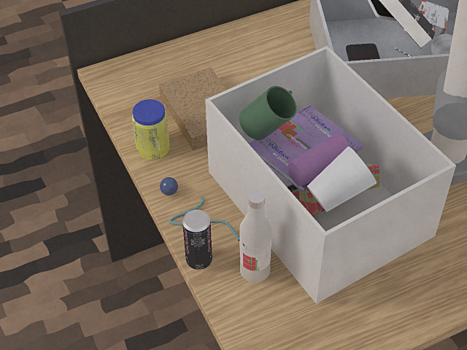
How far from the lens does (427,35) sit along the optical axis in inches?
74.70

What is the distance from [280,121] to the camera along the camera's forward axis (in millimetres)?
1592

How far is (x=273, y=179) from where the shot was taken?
1521mm

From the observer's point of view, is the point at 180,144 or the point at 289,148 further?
the point at 180,144

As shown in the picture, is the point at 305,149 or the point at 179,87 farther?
the point at 179,87

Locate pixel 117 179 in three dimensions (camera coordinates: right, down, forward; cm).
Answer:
(-33.6, 1.2, 239.6)

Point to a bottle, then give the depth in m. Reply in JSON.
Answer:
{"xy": [255, 240], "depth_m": 1.524}

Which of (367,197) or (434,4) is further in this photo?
(434,4)

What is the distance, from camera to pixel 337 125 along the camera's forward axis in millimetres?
1844

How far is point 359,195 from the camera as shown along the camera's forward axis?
1.77 m

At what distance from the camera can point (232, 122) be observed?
1.74 m

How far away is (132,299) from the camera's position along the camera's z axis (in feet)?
8.46

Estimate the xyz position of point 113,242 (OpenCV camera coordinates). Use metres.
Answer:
(-0.376, 0.212, 2.598)

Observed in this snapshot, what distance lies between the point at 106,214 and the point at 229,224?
86.0cm

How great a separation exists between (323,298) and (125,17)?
33.65 inches

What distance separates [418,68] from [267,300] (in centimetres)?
67.4

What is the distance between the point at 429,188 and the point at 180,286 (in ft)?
4.08

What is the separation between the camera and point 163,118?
69.85 inches
